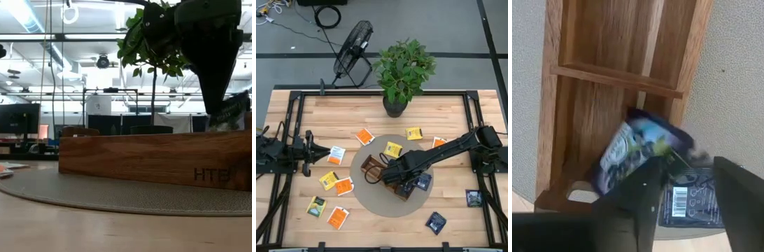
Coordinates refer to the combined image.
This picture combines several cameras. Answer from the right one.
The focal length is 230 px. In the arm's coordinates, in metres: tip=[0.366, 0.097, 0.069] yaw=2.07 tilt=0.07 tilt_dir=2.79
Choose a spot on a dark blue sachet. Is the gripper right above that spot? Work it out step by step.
Dark blue sachet: at (634, 151)
Going straight down, the gripper lands at: (688, 163)
Error right in the image ~ -0.028 m
Error up in the image ~ 0.001 m
Image right, in the arm's axes = (cos(yaw), sin(yaw)) = (cos(2.07), sin(2.07)) = (-0.479, 0.878)
Image up, in the arm's axes = (-sin(yaw), cos(yaw)) = (-0.878, -0.479)
Move = error right * image right + error up * image up = -0.028 * (-0.479, 0.878) + 0.001 * (-0.878, -0.479) = (0.013, -0.025) m
Goal = tip + move = (0.366, 0.097) + (0.013, -0.025) = (0.379, 0.072) m
Distance to move = sqrt(0.013**2 + (-0.025)**2) = 0.028 m
Lined up (within 0.02 m)? 0.028 >= 0.02, so no
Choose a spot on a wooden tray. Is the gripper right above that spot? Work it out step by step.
Wooden tray: at (585, 77)
Going straight down, the gripper lands at: (688, 163)
Error right in the image ~ -0.051 m
Error up in the image ~ 0.039 m
Image right, in the arm's axes = (cos(yaw), sin(yaw)) = (cos(2.07), sin(2.07)) = (-0.479, 0.878)
Image up, in the arm's axes = (-sin(yaw), cos(yaw)) = (-0.878, -0.479)
Move = error right * image right + error up * image up = -0.051 * (-0.479, 0.878) + 0.039 * (-0.878, -0.479) = (-0.010, -0.063) m
Goal = tip + move = (0.366, 0.097) + (-0.010, -0.063) = (0.356, 0.034) m
Distance to move = sqrt((-0.010)**2 + (-0.063)**2) = 0.064 m
Lined up (within 0.02 m)? 0.064 >= 0.02, so no
